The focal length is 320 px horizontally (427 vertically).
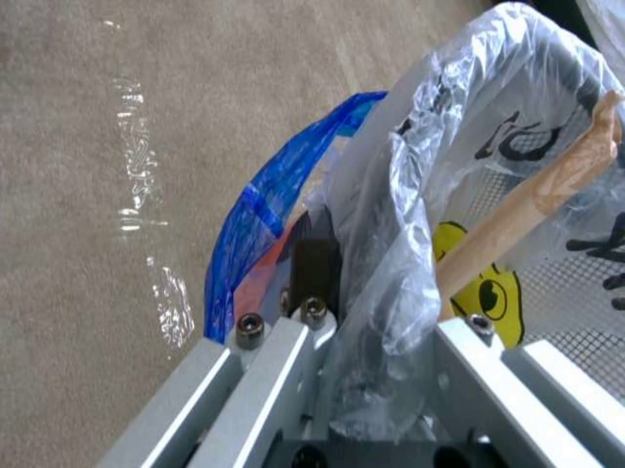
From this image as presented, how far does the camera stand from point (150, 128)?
48.5 centimetres

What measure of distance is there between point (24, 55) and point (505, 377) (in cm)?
58.2

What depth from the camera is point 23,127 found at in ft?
1.29

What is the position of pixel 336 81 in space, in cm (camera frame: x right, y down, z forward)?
(6.1, -28.3, 78.8)

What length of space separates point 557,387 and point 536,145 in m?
0.15

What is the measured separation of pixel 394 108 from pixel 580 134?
0.380 ft

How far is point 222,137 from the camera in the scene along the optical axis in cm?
55.4

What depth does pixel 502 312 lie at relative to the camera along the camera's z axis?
0.795 feet

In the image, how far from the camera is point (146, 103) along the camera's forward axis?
49.1 centimetres

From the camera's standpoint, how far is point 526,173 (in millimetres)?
199

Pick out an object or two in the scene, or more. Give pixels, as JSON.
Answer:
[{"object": "clear plastic liner", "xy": [403, 214]}]

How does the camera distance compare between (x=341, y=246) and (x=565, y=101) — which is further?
(x=565, y=101)

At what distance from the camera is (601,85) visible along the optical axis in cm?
17.1

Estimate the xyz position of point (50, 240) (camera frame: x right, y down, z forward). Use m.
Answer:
(-0.312, 0.007, 0.376)

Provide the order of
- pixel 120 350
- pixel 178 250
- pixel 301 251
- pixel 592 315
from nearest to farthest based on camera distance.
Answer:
pixel 301 251 → pixel 592 315 → pixel 120 350 → pixel 178 250

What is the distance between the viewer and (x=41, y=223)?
1.233 feet

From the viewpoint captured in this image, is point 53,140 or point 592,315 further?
point 53,140

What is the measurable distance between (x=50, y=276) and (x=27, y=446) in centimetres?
13.4
